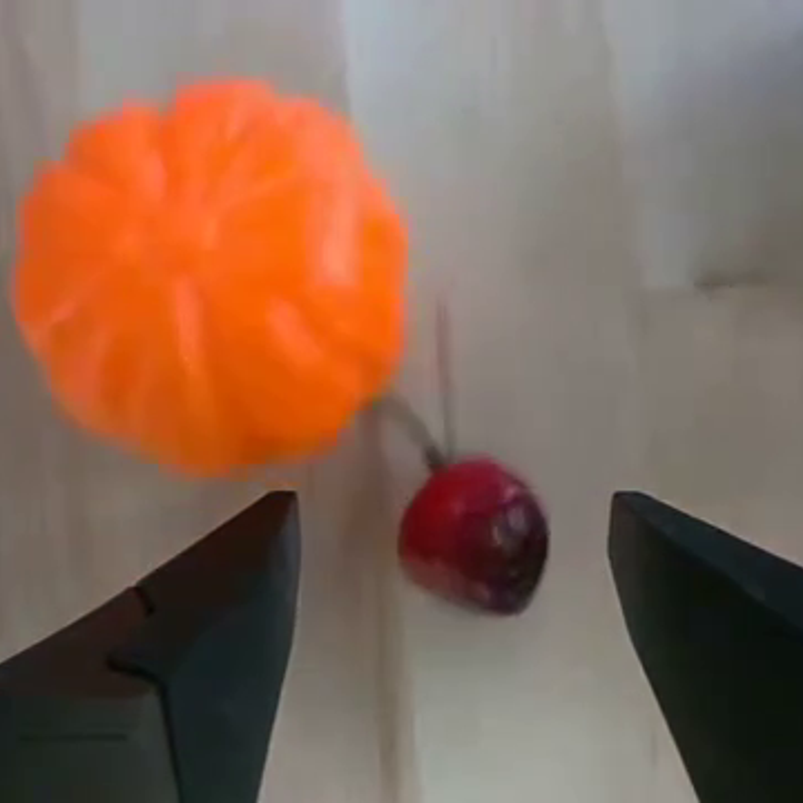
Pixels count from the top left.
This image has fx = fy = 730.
**Question:** Should you shift left or right to be lined up with the orange pumpkin?
**Answer:** left

**Question:** From the camera, how far is the orange pumpkin? Roughly is fine.
**Answer:** 0.08 m

